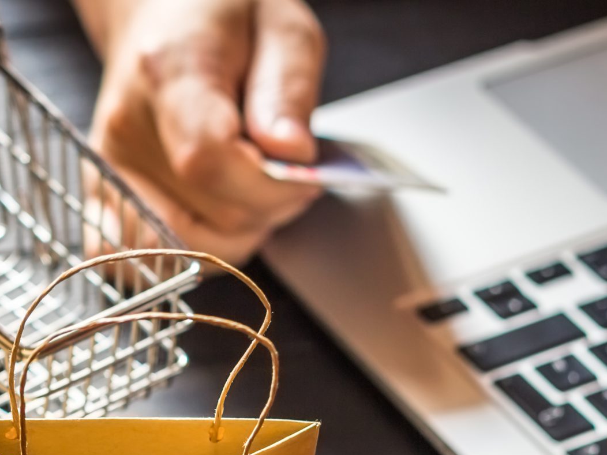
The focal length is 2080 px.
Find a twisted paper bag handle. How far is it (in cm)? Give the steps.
Position in the image: (115, 320)
Edge pixels: (8, 362), (271, 341)
Size in the image = √((271 - 8)² + (362 - 341)²) = 264 px
Real size ≈ 5.6 cm
Depth = focal length × real size / size in the image = 2080 × 5.6 / 264 = 44.1 cm
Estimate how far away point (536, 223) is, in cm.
62.2
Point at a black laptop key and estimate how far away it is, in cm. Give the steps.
Position in the image: (522, 343)
Edge pixels: (466, 358), (580, 328)
Size in the image = √((580 - 466)² + (358 - 328)²) = 118 px
Real size ≈ 3.3 cm
Depth = focal length × real size / size in the image = 2080 × 3.3 / 118 = 58.2 cm
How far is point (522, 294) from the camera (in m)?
0.602
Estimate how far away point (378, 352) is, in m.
0.597
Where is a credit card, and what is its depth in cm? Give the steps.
Position in the image: (351, 169)
Edge pixels: (263, 162), (442, 188)
Size in the image = √((442 - 263)² + (188 - 162)²) = 181 px
Real size ≈ 5.1 cm
Depth = focal length × real size / size in the image = 2080 × 5.1 / 181 = 58.6 cm
